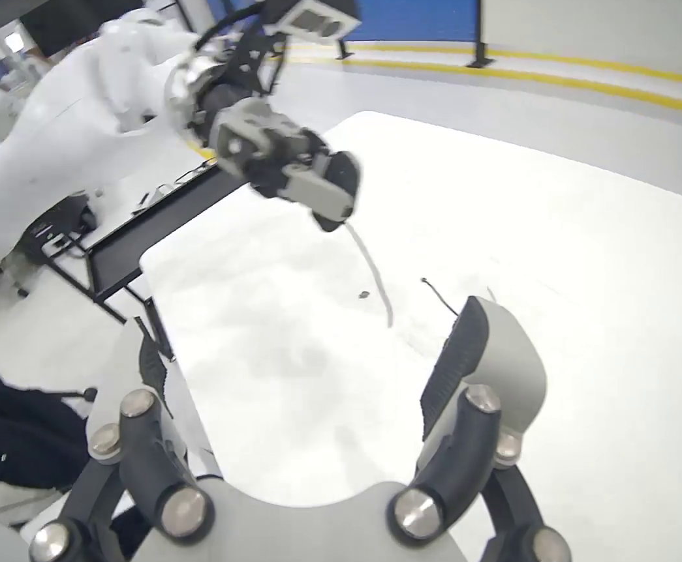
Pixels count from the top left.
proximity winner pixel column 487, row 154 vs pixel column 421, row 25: Pixel column 487, row 154.
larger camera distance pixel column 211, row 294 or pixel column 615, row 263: Pixel column 211, row 294.
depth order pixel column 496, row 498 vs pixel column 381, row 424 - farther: Pixel column 381, row 424.
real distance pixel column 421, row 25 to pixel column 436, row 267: 2.748 m.
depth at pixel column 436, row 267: 0.397 m.
